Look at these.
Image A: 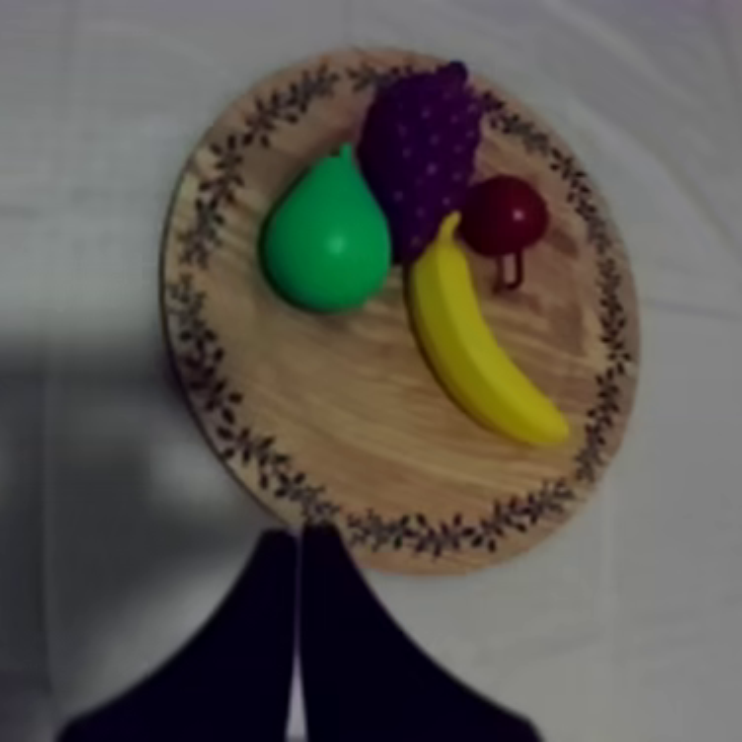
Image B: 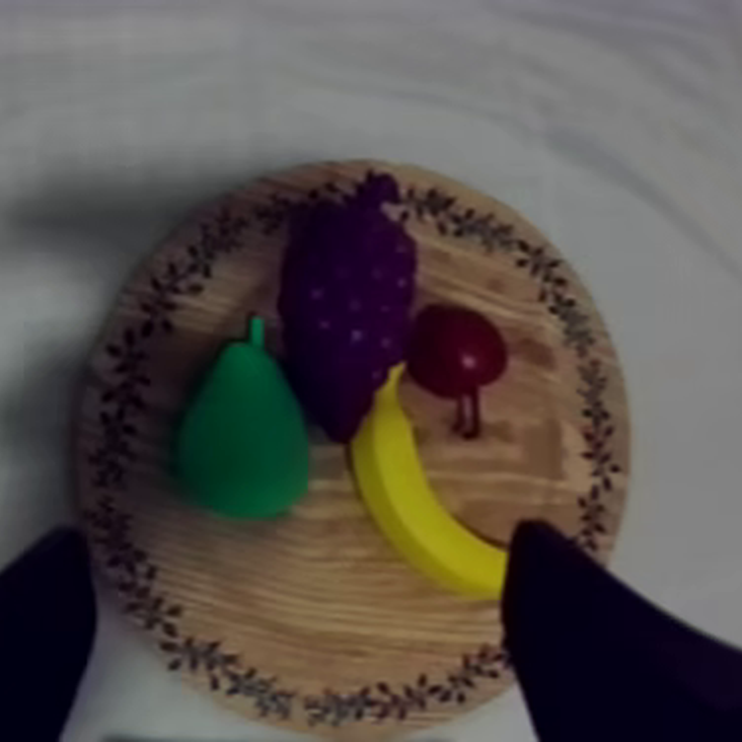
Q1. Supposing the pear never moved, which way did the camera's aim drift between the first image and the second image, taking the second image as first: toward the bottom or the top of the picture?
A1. the bottom

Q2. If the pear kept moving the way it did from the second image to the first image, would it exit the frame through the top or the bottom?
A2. the top

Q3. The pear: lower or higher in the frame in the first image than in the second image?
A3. higher

